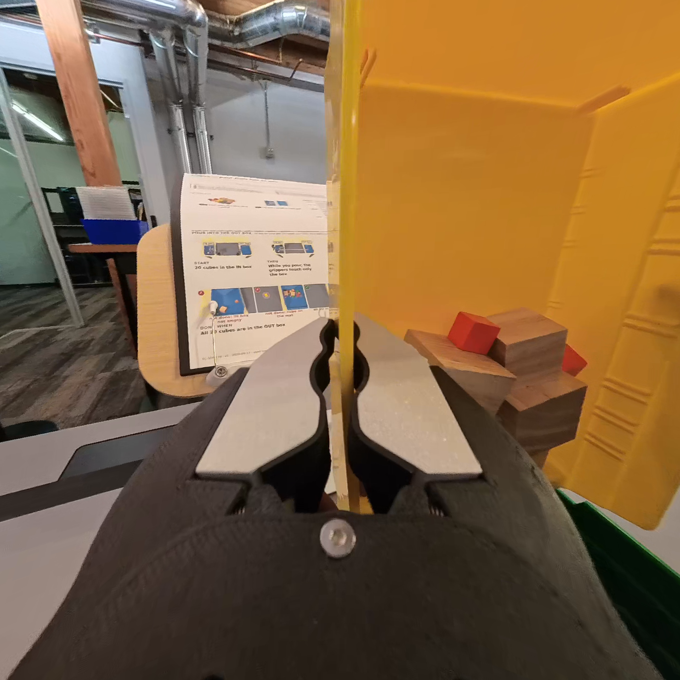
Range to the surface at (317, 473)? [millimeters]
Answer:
76 millimeters
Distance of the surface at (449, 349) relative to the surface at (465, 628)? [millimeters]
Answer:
149 millimeters
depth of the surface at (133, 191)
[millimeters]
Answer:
3628 millimeters
